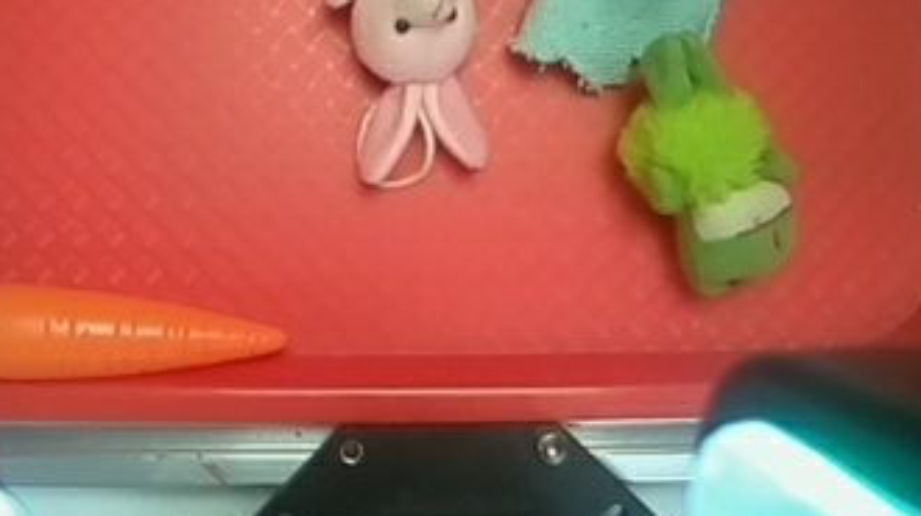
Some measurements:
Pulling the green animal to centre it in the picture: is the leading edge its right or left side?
left
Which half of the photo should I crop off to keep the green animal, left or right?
left
